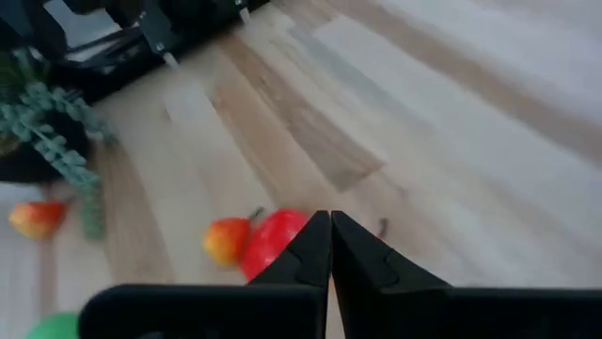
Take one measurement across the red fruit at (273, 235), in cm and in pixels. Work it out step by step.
Physical size ~ 5.0 cm
Opposite edges: (242, 270), (296, 211)
Apparent size = sqrt((296 - 242)**2 + (270 - 211)**2) = 80 px
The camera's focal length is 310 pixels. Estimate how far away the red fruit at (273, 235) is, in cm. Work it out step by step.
Depth = focal length * physical size / apparent size = 310 * 5.0 / 80 = 19.4 cm
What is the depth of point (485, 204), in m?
0.189
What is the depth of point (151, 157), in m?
0.292
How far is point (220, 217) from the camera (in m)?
0.234
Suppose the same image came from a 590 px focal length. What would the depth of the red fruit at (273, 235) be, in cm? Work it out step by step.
Depth = focal length * physical size / apparent size = 590 * 5.0 / 80 = 36.9 cm
